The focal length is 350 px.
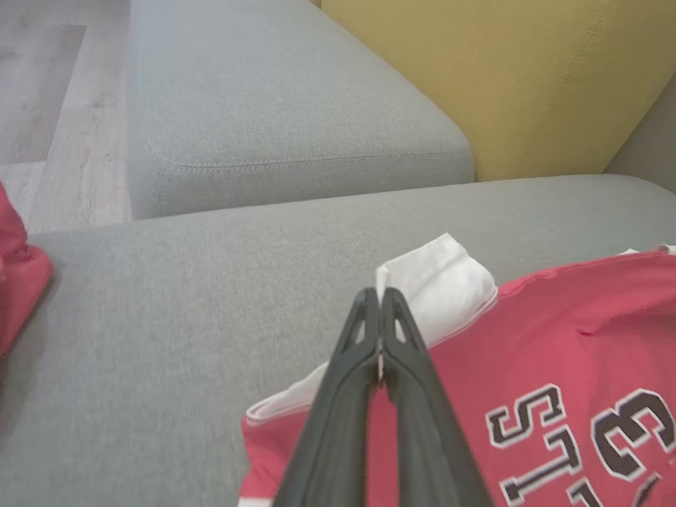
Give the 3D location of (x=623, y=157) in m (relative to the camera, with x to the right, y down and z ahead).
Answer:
(0.622, -0.213, 0.681)

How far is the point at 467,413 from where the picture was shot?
20.6 centimetres

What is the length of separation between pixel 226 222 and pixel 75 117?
1.150m

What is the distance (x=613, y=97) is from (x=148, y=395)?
75.8cm

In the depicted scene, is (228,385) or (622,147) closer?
(228,385)

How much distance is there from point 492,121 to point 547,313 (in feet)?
1.606

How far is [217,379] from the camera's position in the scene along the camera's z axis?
0.218 meters

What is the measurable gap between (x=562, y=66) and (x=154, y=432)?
673 millimetres

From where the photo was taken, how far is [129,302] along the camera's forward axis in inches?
10.17

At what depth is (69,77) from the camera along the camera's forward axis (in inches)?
53.00

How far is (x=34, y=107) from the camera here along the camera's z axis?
116.5 cm

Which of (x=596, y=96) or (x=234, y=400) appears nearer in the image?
(x=234, y=400)

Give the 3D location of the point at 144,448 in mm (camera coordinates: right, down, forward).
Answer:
(-104, 105, 188)

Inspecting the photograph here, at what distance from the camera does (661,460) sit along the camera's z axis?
0.195 m

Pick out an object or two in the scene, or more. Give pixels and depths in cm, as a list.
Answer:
- yellow back cushion (512, 70): 57.5 cm

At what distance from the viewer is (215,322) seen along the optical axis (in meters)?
0.248

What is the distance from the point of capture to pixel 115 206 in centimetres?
89.6

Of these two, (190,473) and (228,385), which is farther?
(228,385)
